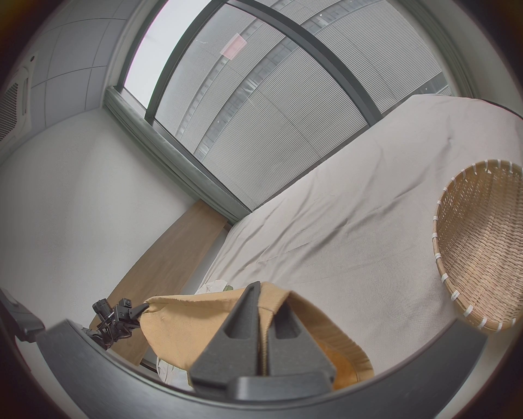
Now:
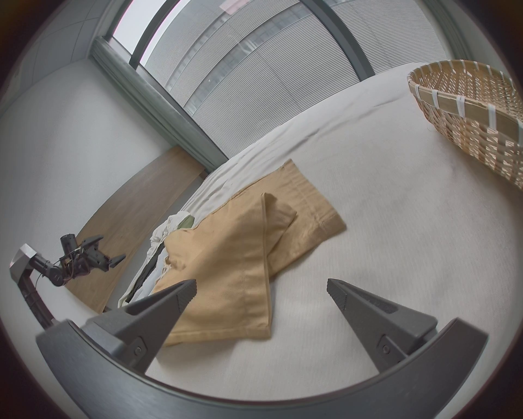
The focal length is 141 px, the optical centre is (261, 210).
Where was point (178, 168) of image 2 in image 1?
[203, 224]
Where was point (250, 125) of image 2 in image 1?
[268, 178]
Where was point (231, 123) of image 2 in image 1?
[250, 178]
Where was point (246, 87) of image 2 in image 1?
[262, 144]
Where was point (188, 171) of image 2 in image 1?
[213, 224]
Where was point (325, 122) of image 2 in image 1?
[350, 206]
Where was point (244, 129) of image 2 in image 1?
[263, 183]
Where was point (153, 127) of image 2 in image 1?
[175, 182]
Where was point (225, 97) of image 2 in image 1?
[242, 153]
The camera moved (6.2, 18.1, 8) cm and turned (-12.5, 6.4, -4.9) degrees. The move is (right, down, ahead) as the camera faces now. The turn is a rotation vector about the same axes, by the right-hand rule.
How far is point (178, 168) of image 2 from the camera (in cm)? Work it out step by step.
Match in image 1: (203, 224)
Lens distortion: too large to triangulate
Depth by eye ≈ 118.1 cm
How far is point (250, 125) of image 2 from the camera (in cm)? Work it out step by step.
Match in image 1: (268, 178)
Lens distortion: too large to triangulate
Depth by eye ≈ 114.2 cm
